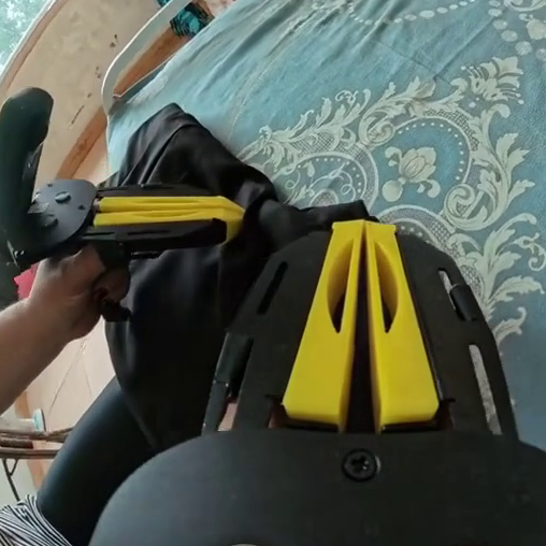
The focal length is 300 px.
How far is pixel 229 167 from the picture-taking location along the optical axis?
1.161 ft

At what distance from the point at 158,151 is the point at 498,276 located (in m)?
0.45

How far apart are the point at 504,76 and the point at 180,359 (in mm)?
489

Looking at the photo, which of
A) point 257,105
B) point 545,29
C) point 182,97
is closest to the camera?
point 545,29

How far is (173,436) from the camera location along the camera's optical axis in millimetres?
330

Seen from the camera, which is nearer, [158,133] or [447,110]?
[447,110]

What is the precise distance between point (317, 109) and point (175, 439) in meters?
0.44

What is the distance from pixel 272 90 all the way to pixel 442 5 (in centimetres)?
28.8

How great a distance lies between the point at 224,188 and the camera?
1.170 feet

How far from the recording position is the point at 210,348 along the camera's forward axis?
0.33 meters

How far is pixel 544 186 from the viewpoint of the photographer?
0.18 m

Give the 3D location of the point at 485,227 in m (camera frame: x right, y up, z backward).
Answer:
(0.181, 0.036, -0.213)

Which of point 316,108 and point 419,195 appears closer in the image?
point 419,195

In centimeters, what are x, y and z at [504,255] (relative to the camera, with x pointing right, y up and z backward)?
(19.0, 1.0, -20.0)

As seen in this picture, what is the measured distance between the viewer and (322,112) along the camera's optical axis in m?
0.34

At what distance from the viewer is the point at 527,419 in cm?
16.7

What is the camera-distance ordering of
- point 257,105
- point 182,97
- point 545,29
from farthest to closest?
1. point 182,97
2. point 257,105
3. point 545,29

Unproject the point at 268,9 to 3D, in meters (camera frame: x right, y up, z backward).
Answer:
(-0.051, 0.542, -0.489)

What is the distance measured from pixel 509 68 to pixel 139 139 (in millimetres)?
542

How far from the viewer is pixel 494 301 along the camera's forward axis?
0.20 m

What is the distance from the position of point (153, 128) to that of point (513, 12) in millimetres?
559

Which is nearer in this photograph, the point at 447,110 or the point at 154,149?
the point at 447,110

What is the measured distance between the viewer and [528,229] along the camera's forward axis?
0.19 m
